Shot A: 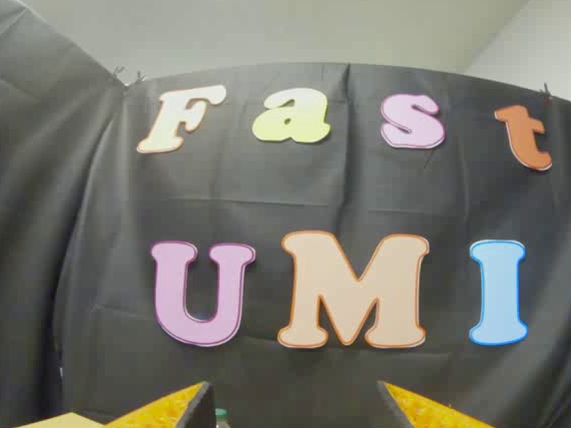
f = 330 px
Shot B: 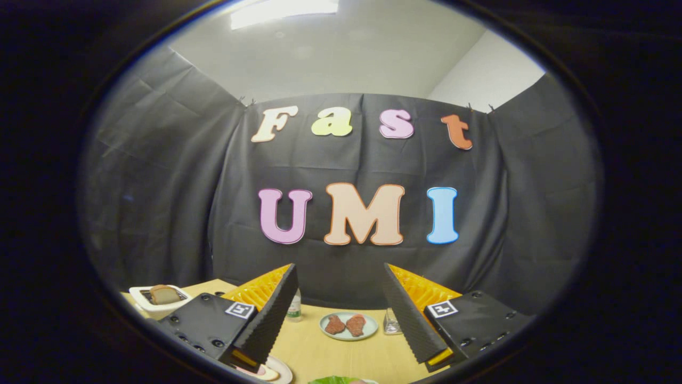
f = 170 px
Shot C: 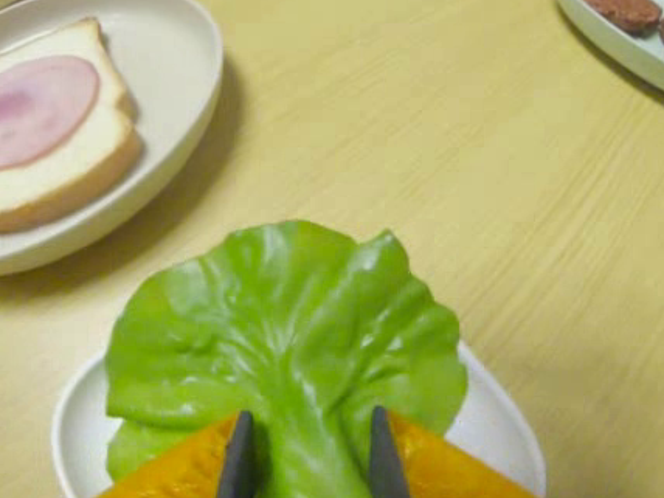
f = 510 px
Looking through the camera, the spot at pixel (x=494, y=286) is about 19.3 cm away.
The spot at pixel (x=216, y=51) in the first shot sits 163.0 cm from the camera.
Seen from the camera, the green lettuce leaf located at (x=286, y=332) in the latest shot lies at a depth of 14.9 cm.
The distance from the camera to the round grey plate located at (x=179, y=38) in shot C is 24.0 cm.
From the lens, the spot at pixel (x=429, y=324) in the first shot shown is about 64.9 cm away.
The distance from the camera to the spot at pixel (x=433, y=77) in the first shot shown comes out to 87.7 cm.
